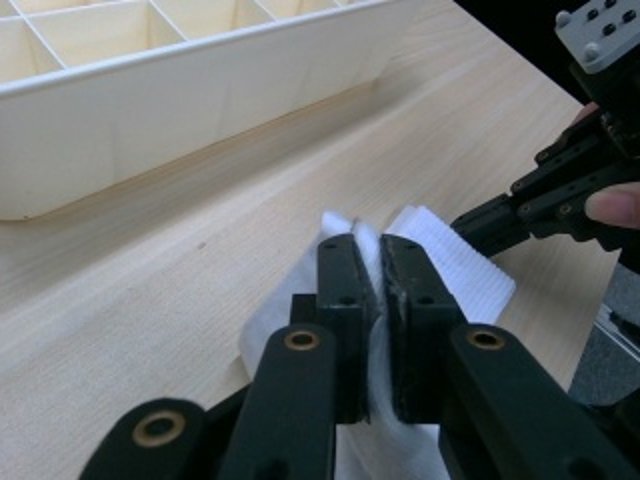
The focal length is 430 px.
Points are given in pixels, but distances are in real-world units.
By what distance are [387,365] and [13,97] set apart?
130 mm

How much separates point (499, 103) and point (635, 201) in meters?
0.237

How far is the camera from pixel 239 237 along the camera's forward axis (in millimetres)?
216

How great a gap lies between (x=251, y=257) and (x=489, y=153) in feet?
0.719

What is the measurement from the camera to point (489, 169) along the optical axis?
32.3cm

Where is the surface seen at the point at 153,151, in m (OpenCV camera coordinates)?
(-0.076, -0.041, 0.199)

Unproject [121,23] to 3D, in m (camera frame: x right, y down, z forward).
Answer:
(-0.096, -0.105, 0.210)

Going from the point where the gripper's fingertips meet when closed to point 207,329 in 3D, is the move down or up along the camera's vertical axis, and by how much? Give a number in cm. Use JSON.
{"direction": "down", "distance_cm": 3.2}

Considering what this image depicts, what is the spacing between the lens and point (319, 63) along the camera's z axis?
0.778ft

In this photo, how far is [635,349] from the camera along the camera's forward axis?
1.203 m

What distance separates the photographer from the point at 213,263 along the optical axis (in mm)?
204

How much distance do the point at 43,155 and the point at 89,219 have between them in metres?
0.046

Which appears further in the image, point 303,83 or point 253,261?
point 303,83

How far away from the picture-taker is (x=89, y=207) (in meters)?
0.198

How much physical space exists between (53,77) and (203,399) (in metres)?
0.123

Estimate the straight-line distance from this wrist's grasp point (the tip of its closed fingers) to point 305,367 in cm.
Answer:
5.2

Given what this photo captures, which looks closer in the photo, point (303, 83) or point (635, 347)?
point (303, 83)

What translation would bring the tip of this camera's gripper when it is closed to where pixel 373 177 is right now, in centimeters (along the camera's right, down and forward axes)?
(2.0, -4.6, 16.2)

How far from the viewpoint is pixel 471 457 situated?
0.219ft

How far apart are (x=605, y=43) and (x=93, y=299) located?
0.746 feet

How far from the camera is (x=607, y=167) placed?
0.652 ft

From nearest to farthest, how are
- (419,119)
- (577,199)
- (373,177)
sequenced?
(577,199), (373,177), (419,119)

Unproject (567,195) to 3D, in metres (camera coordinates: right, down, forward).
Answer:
(0.120, -0.022, 0.206)

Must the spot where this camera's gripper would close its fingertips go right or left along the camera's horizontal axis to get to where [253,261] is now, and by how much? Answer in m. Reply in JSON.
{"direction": "left", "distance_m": 0.046}

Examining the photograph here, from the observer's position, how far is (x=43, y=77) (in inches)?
5.18

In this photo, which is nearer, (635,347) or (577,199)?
(577,199)

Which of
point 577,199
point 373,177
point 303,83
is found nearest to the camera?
point 577,199
